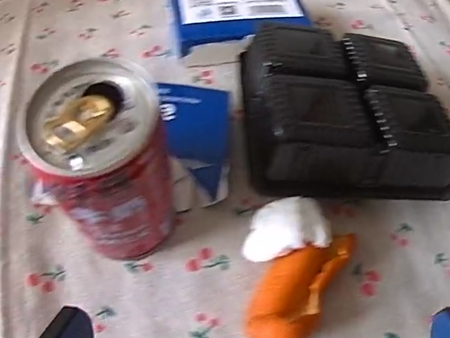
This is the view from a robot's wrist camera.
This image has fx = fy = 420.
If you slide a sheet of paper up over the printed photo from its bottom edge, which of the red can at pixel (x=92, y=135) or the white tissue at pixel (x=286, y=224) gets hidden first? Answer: the white tissue
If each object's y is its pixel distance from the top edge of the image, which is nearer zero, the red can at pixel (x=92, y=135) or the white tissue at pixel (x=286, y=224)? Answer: the red can
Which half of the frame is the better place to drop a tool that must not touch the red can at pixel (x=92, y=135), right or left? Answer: right
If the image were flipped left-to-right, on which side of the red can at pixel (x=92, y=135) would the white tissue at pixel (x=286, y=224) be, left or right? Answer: left
